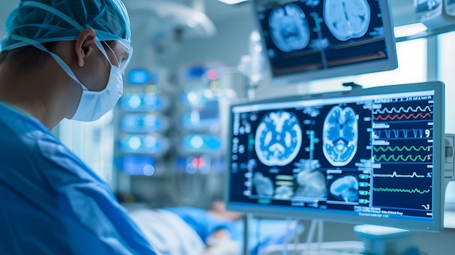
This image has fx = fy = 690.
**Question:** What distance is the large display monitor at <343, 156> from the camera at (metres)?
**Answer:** ~1.63 metres

